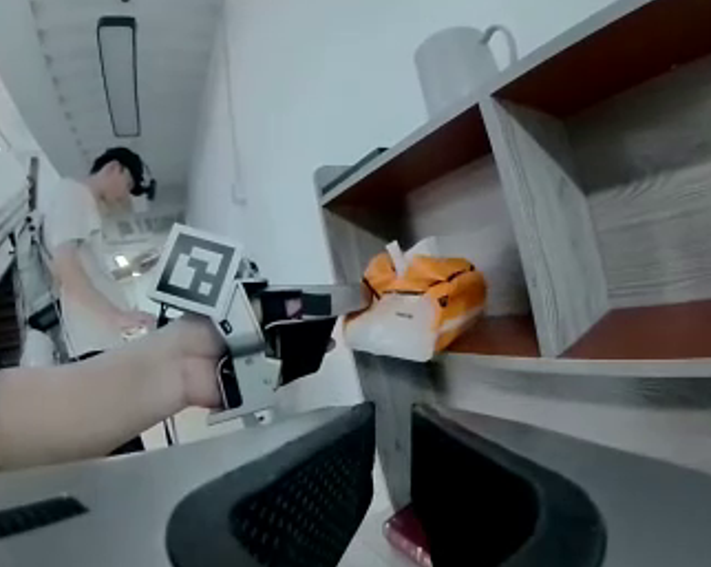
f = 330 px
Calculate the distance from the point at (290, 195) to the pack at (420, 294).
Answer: Estimated: 74.7 centimeters.
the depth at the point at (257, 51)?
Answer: Estimated at 105.1 centimeters.
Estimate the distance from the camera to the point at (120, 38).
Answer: I'd estimate 125.5 centimeters.
